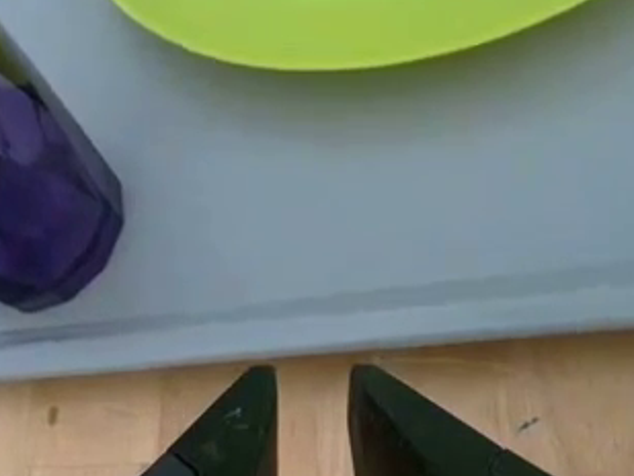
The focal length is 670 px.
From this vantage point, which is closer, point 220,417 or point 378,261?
point 220,417

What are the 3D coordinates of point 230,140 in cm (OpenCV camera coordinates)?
(-3.0, -3.3, 22.8)

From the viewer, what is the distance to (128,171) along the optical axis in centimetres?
23.3

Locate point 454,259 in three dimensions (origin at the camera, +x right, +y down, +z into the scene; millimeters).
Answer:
(38, 6, 191)

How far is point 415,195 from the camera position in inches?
7.98

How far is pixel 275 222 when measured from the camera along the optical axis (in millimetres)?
210

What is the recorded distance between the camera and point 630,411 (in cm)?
16.5

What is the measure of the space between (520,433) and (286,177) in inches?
4.07

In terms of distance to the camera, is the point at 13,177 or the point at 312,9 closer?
the point at 13,177

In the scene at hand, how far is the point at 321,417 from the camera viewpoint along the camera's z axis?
181 millimetres

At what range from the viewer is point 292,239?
0.677ft

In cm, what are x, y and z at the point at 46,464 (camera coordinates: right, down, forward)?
(-8.4, 7.0, 19.3)

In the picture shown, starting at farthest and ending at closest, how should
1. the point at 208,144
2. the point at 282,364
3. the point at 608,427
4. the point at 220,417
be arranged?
the point at 208,144 > the point at 282,364 > the point at 608,427 > the point at 220,417

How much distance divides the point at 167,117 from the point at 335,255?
0.085 meters

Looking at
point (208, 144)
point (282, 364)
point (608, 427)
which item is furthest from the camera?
point (208, 144)

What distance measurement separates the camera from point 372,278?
19.4 cm

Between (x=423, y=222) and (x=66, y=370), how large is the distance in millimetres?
113

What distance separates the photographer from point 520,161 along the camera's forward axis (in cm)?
19.9

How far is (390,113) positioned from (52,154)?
0.104 metres

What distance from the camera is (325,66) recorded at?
0.210 meters

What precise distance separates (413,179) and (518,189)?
0.030 meters

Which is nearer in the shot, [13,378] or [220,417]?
[220,417]

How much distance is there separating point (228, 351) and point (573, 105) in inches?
4.80
